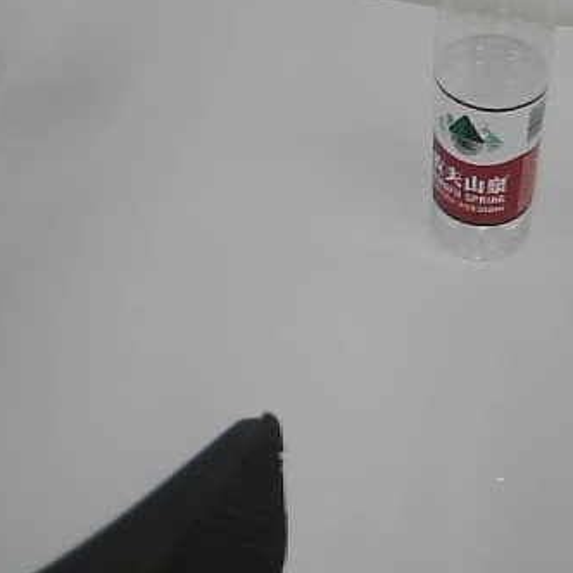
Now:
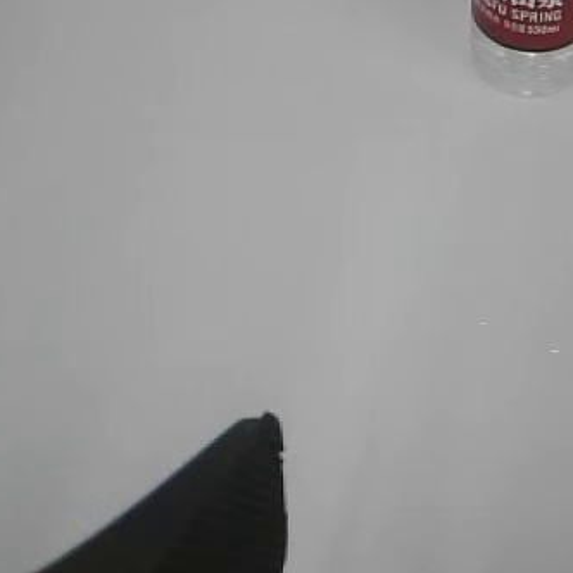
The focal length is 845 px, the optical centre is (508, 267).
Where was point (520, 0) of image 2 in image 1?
[471, 187]
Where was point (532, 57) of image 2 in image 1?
[482, 230]
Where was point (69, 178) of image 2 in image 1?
[85, 330]
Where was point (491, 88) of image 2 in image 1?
[447, 253]
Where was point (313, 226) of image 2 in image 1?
[295, 371]
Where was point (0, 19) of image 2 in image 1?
[28, 193]
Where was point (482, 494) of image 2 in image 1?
out of view
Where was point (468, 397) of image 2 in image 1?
[426, 518]
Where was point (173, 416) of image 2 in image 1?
hidden
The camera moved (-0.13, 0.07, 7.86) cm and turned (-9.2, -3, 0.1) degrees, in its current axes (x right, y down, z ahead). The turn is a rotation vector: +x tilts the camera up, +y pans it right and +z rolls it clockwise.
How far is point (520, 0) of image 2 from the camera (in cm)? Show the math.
In image 1: (471, 187)
Lens distortion: small
Corrected for the turn = (471, 187) rotated by (9.2, 3, -0.1) degrees = (515, 47)
Parallax in y = 47 - 0 = 47 px
Pixels from centre = 47 - 267 = -220 px
Depth = (focal length * move down - pixels from centre * move ahead) / parallax = (845 * 0.07 - (-220) * 7.86) / 47 = (59.15 - (-1729.2)) / 47 = 1788.35 / 47 = 38.0 cm
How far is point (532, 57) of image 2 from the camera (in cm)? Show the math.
In image 1: (482, 230)
Lens distortion: small
Corrected for the turn = (482, 230) rotated by (9.2, 3, -0.1) degrees = (526, 92)
Parallax in y = 92 - 57 = 35 px
Pixels from centre = 92 - 267 = -175 px
Depth = (focal length * move down - pixels from centre * move ahead) / parallax = (845 * 0.07 - (-175) * 7.86) / 35 = (59.15 - (-1375.5)) / 35 = 1434.65 / 35 = 41.0 cm
